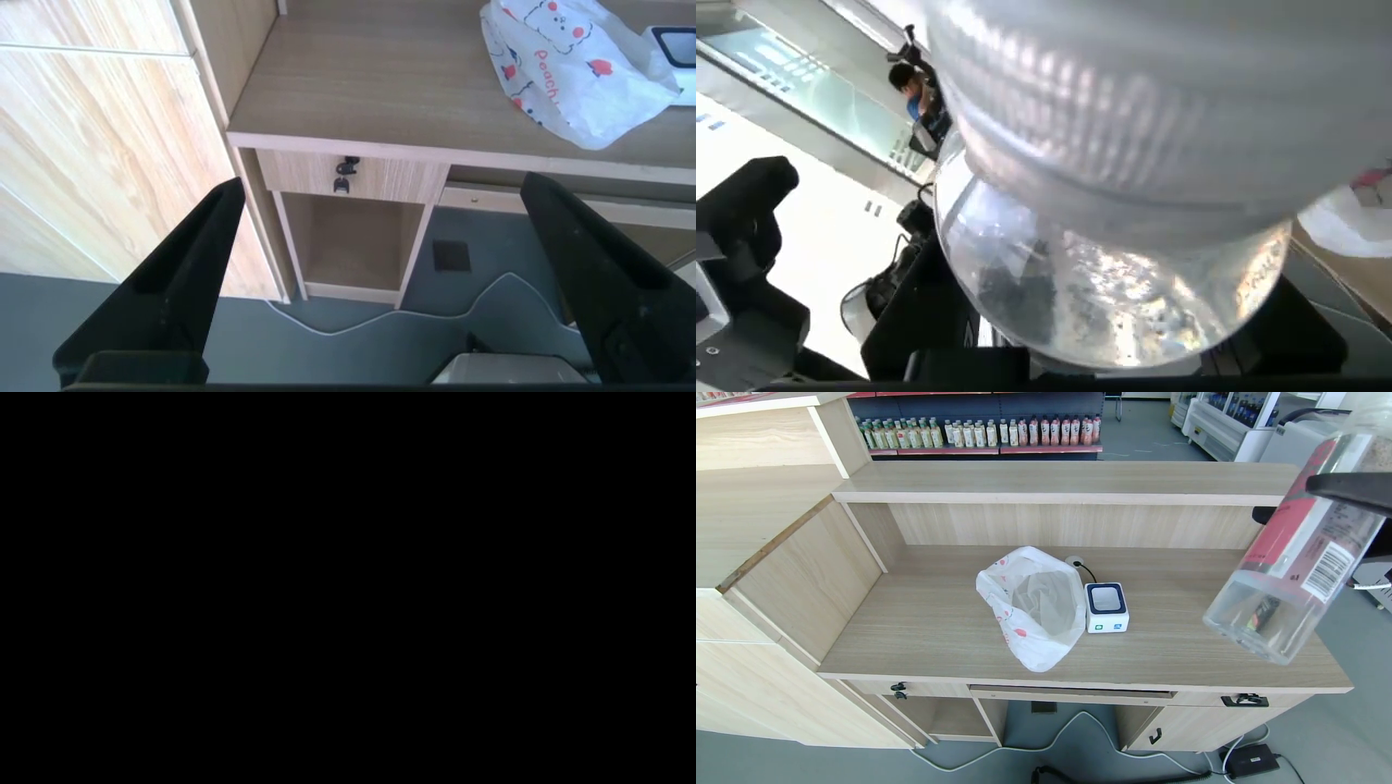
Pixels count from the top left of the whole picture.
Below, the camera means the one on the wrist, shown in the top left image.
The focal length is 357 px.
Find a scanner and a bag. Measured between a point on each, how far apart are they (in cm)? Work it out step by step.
Scanner: at (679, 44), depth ≈ 53.8 cm
Bag: at (588, 71), depth ≈ 43.3 cm
Gap in the image plane ≈ 22.2 cm
Depth gap = 53.8 - 43.3 = 10.5 cm
Distance = √(gap in the image plane² + depth gap²) = √(22.2² + 10.5²) = 24.6 cm
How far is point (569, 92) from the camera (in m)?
0.45
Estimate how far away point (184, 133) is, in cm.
49.9
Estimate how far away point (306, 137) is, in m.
0.49
